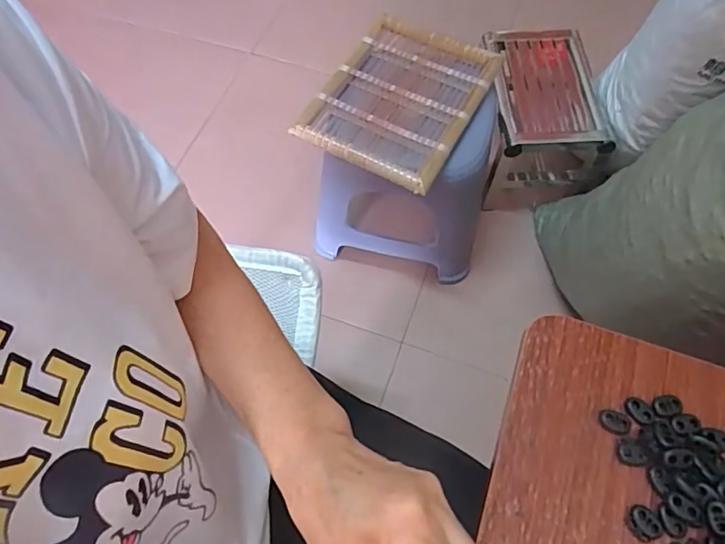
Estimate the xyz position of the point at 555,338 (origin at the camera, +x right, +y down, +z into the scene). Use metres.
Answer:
(0.154, 0.053, 0.424)

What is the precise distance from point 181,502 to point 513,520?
222 mm

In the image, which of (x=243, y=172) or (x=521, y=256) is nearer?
(x=521, y=256)

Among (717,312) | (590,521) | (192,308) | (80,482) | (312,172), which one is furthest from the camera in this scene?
(312,172)

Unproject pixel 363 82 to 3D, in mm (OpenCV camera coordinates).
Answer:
(1, -305, 837)

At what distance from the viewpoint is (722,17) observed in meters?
0.647

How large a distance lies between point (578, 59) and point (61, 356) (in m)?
1.134

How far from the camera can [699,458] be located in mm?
374

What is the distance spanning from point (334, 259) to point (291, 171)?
71.0 cm

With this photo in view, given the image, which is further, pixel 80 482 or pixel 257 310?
pixel 257 310

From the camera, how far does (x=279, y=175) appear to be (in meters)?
1.702

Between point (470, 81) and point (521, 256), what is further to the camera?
point (521, 256)

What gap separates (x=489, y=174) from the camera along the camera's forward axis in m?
1.006

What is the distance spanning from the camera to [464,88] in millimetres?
844

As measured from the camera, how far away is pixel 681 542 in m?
0.357

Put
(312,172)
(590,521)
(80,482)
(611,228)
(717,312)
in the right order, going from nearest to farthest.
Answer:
(80,482), (590,521), (717,312), (611,228), (312,172)

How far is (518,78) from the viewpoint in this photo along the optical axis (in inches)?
44.39

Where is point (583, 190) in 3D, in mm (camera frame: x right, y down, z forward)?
(436, -162, 1039)

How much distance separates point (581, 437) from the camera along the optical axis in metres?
0.393

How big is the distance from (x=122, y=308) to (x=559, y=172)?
3.169 feet

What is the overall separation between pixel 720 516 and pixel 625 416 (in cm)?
7.9

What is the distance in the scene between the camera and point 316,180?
1.674 meters

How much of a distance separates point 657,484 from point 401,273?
69.1 cm
